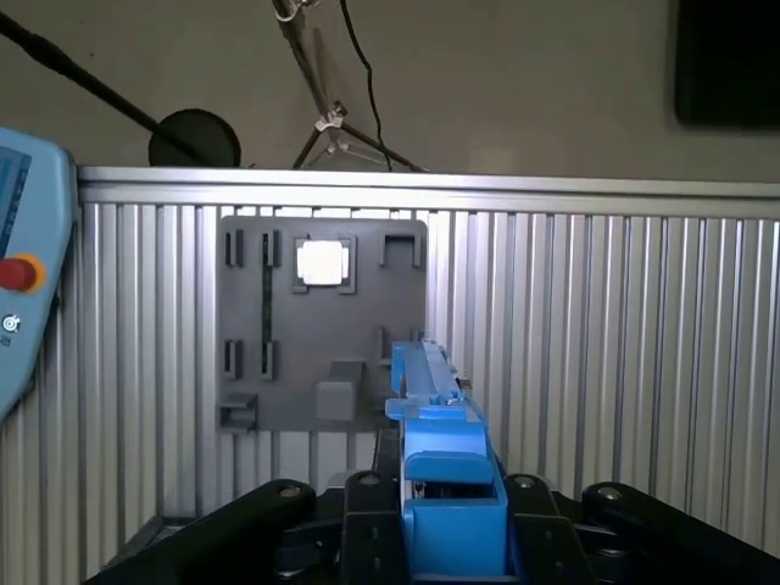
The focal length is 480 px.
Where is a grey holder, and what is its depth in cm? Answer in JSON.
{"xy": [318, 295], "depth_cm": 47.9}
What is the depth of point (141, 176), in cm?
47.9
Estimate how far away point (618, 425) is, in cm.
49.8
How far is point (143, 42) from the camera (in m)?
1.278
